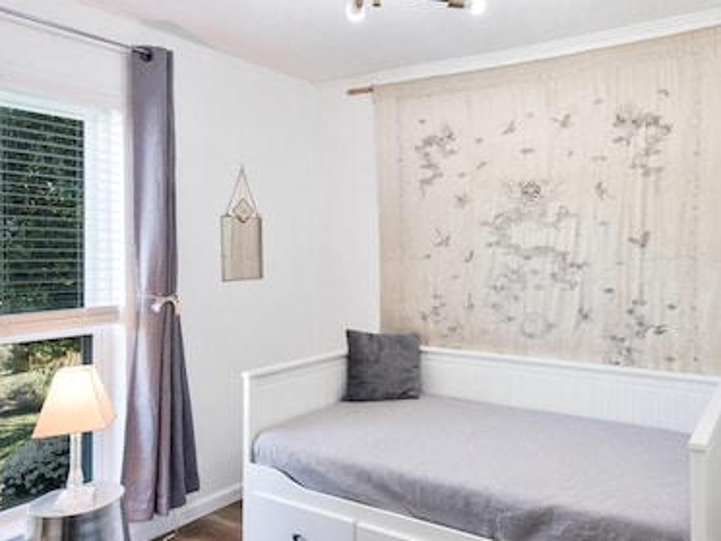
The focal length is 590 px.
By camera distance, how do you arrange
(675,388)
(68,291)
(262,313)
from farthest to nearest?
(262,313)
(68,291)
(675,388)

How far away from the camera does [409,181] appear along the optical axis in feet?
11.0

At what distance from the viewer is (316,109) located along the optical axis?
3873mm

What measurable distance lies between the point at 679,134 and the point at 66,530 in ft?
9.45

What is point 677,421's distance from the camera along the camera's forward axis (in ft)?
7.87

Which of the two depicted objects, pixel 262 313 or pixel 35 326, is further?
pixel 262 313

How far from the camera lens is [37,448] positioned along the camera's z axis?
2.80 metres

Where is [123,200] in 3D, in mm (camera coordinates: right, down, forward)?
(-1068, -320, 2957)

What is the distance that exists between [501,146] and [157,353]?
1.95 meters

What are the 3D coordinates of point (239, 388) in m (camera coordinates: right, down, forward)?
(-0.65, 0.67, 3.43)

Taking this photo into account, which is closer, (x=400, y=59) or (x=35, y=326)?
(x=35, y=326)

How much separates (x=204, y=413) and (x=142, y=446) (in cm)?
43

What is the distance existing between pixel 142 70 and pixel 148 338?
1.23 metres

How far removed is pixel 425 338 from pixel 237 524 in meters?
1.35

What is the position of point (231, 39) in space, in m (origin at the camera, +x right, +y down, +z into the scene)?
(-0.62, -1.16, 3.13)

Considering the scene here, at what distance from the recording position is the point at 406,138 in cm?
337

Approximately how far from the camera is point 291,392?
2.91m

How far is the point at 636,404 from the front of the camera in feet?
8.28

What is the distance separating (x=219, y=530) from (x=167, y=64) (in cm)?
227

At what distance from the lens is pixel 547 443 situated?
2324mm

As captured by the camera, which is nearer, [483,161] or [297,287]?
[483,161]

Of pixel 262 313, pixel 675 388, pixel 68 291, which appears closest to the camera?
pixel 675 388

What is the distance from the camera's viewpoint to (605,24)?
259cm
